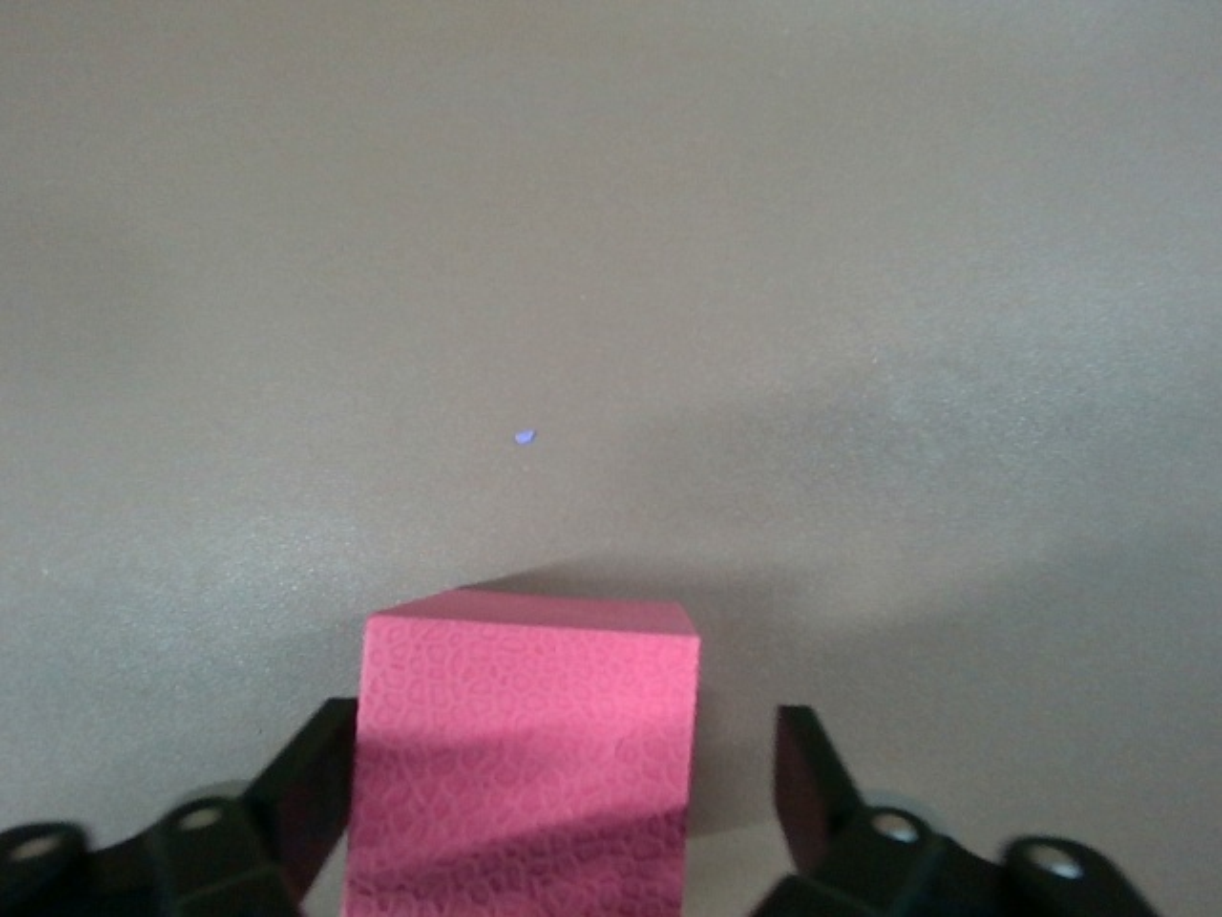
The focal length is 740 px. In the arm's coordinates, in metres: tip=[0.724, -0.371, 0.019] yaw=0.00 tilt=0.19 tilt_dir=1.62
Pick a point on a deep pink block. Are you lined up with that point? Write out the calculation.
Deep pink block: pixel (524, 721)
Spot straight below the gripper: (570, 746)
Gap right in the picture ≈ -0.005 m
Gap up in the picture ≈ 0.015 m
Picture right, in the arm's axes = (cos(yaw), sin(yaw)) = (cos(0.00), sin(0.00)) = (1.000, 0.000)
Picture up, in the arm's axes = (-sin(yaw), cos(yaw)) = (0.000, 1.000)
Move = gap right · picture right + gap up · picture up = -0.005 · (1.000, 0.000) + 0.015 · (0.000, 1.000) = (-0.005, 0.015) m
Goal = tip + move = (0.724, -0.371) + (-0.005, 0.015) = (0.719, -0.356) m
Length of the move = √((-0.005)² + 0.015²) = 0.016 m
Lined up (within 0.02 m)? 0.016 < 0.02, so yes
